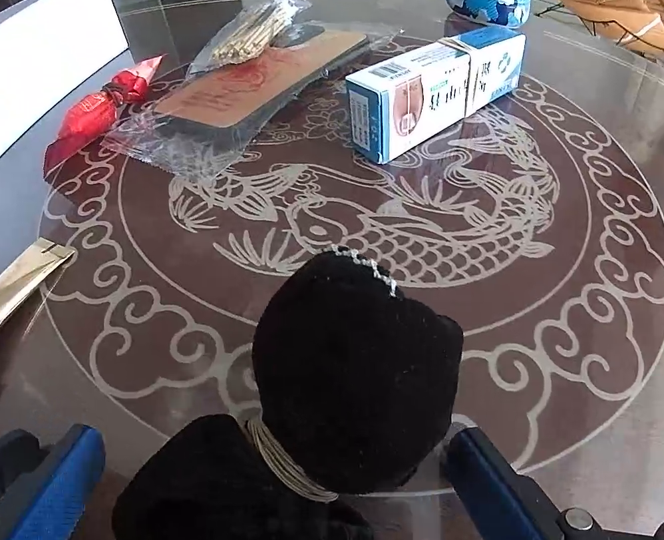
How far back from the lens is pixel <376, 5> in centimeters? Digits only. Answer: 37.0
How far back from the lens is pixel <116, 489> in centimeters? Digits only. Answer: 10.6
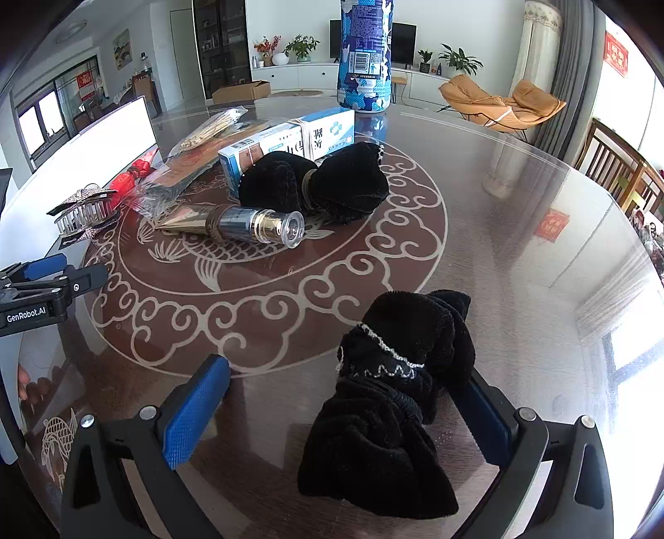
How far back from the lens is pixel <450, 202> in centimeters? Digits only. Answer: 19.3
How far back from the lens is pixel <170, 363> in centimeters? Digits only. Answer: 11.1
